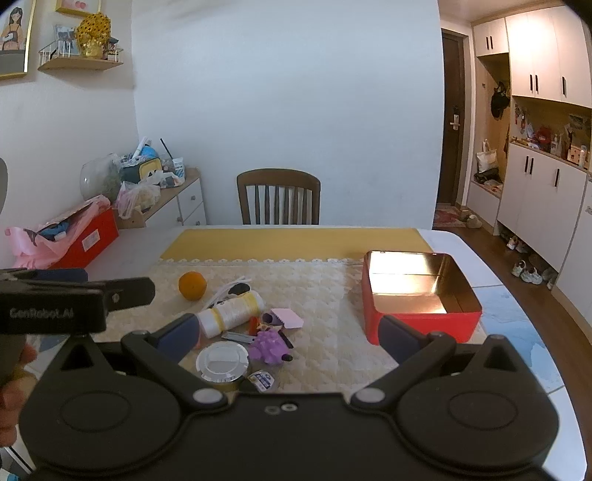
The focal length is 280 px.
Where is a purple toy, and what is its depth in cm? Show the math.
Location: (267, 346)
Edge pixels: (263, 330), (272, 365)
Size in pixels = sqrt((272 - 263)**2 + (365 - 330)**2) = 36 px
Actual size ~ 4.9 cm
Depth = focal length * actual size / size in pixels = 280 * 4.9 / 36 = 38.1 cm
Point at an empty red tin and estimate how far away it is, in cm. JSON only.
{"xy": [418, 296], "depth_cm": 49.1}
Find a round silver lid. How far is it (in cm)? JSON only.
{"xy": [222, 361], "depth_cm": 34.7}
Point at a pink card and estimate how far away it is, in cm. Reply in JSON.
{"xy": [287, 317], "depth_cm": 42.7}
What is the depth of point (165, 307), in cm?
48.4
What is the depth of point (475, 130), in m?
2.321
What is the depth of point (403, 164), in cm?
129.9
